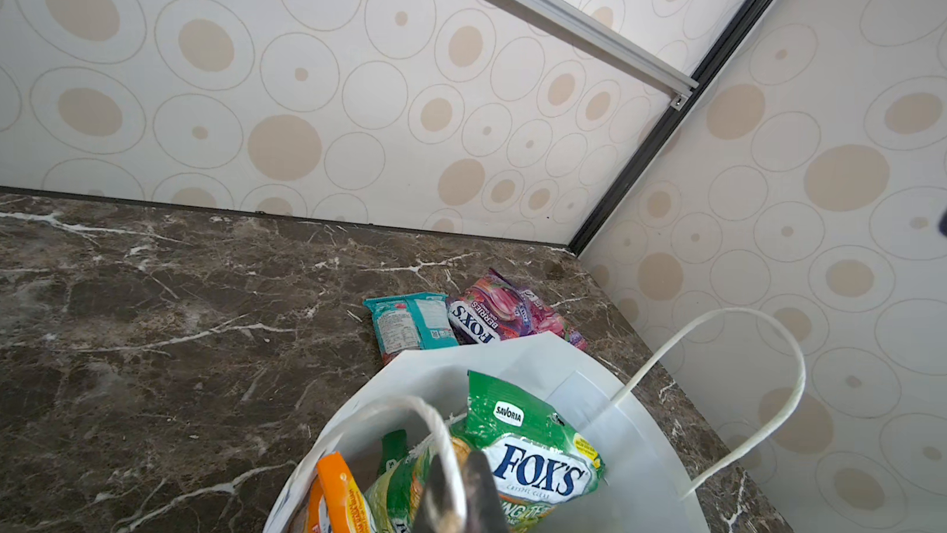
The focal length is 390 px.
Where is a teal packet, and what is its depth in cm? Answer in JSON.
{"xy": [409, 318], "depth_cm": 54.7}
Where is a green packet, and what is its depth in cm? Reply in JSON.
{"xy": [545, 464], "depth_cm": 23.8}
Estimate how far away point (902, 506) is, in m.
0.587
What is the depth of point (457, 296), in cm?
64.4
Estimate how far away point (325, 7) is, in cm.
50.6
